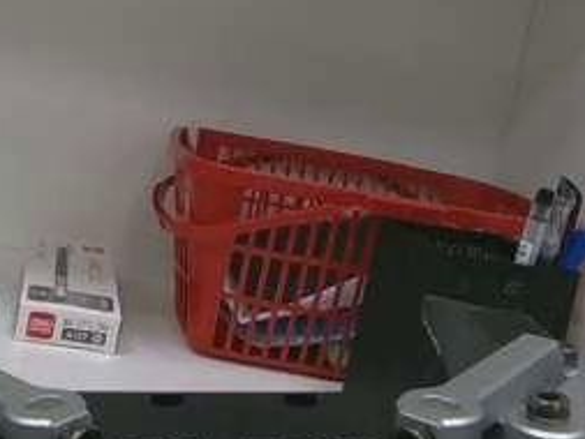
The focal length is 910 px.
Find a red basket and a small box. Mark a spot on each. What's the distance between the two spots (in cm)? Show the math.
Red basket: at (274, 220), depth: about 49.6 cm
Small box: at (68, 296), depth: about 51.9 cm
Offset across the image: about 12.4 cm
Depth offset = 51.9 - 49.6 = 2.3 cm
Straight-line distance = sqrt(offset across the image^2 + depth offset^2) = sqrt(12.4^2 + 2.3^2) = 12.6 cm
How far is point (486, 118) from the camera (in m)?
0.685
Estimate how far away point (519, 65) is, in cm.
68.3
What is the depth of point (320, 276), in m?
0.511
